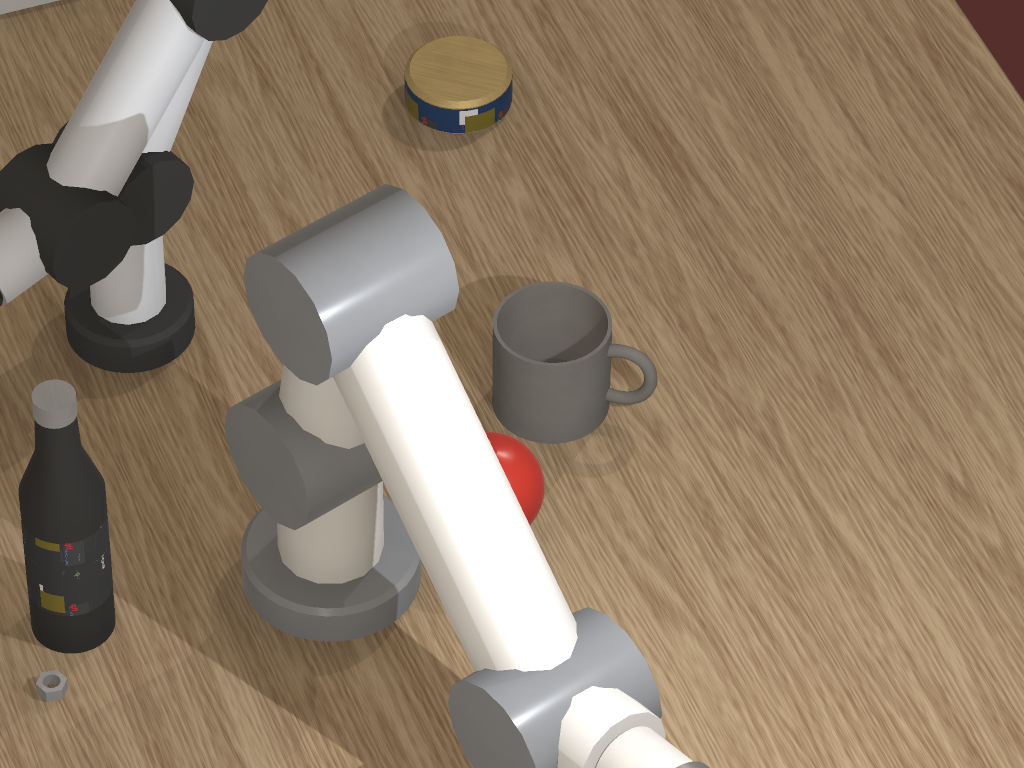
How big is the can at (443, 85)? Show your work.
True size: about 8.3 cm
Opposite edges: (405, 85), (511, 85)
Size in pixels = 511 - 405 = 106 px
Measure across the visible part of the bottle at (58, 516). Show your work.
True size: about 6.0 cm
Opposite edges: (21, 520), (107, 512)
Size in pixels = sqrt((107 - 21)^2 + (520 - 512)^2) = 86 px
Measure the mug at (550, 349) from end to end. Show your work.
True size: about 11.7 cm
Opposite edges: (515, 291), (597, 427)
Size in pixels = sqrt((597 - 515)^2 + (427 - 291)^2) = 159 px
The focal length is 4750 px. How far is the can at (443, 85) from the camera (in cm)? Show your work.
Distance = focal length * true size / size in pixels = 4750 * 8.3 / 106 = 371.9 cm
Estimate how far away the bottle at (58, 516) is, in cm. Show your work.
Distance = focal length * true size / size in pixels = 4750 * 6.0 / 86 = 331.4 cm
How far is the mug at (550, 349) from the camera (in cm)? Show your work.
Distance = focal length * true size / size in pixels = 4750 * 11.7 / 159 = 349.5 cm
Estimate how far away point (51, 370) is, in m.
3.55
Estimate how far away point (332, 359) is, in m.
3.11
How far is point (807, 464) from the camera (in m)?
3.49
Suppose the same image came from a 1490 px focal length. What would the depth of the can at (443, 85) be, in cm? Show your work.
Distance = focal length * true size / size in pixels = 1490 * 8.3 / 106 = 116.7 cm
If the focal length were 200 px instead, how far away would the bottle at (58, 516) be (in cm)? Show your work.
Distance = focal length * true size / size in pixels = 200 * 6.0 / 86 = 14.0 cm
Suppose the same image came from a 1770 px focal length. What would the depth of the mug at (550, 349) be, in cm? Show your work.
Distance = focal length * true size / size in pixels = 1770 * 11.7 / 159 = 130.2 cm
